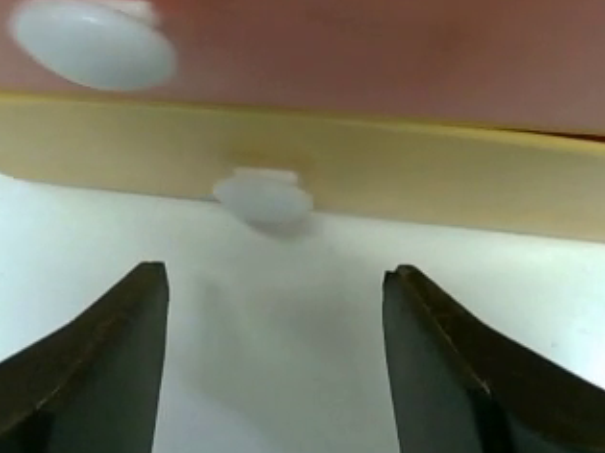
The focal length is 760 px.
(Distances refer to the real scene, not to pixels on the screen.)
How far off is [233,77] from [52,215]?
125mm

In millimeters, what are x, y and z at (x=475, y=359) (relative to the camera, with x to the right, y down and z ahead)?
(22, 17, 97)

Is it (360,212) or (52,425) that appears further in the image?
(360,212)

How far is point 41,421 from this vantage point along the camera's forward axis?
7.6 centimetres

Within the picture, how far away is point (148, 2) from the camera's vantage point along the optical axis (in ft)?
0.32

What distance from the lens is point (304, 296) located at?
19.9 centimetres

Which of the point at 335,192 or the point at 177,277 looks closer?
the point at 335,192

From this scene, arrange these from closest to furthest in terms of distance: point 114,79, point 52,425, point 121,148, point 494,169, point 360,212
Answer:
point 52,425 < point 114,79 < point 494,169 < point 121,148 < point 360,212

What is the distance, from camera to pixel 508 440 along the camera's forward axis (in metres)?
0.07

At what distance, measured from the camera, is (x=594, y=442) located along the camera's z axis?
0.220ft

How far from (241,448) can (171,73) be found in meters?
0.11

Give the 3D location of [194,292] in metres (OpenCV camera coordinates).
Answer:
(-0.029, 0.018, 0.207)

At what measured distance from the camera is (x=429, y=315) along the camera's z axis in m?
0.11

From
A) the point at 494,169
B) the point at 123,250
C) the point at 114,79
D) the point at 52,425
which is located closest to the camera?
the point at 52,425

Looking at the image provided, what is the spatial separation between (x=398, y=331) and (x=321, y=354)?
0.06 meters

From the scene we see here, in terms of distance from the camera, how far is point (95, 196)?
0.723 feet

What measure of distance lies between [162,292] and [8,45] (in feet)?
0.17

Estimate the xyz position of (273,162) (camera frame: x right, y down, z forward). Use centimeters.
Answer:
(-0.6, -1.4, 15.7)

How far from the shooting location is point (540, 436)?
0.222 ft

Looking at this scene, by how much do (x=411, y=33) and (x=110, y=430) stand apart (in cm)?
6.5

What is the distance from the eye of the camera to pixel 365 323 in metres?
0.19

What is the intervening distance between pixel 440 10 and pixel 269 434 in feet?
0.44

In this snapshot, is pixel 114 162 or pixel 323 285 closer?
pixel 114 162
